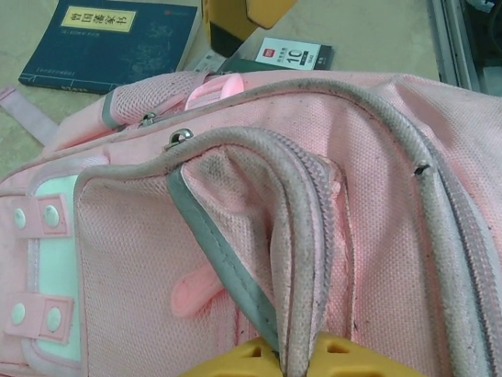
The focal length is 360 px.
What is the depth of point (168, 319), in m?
0.139
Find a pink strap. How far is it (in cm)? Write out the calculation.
Pixel: (21, 109)
Opposite edges: (19, 122), (34, 105)
Span in pixels = sqrt((34 - 19)^2 + (122 - 105)^2) = 23 px
Physical span: about 2.6 cm
Depth = focal length * physical span / span in pixels = 360 * 2.6 / 23 = 40.7 cm
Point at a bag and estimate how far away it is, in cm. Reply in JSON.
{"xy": [400, 215], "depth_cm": 10.2}
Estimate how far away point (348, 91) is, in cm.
11.9
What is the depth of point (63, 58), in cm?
41.8
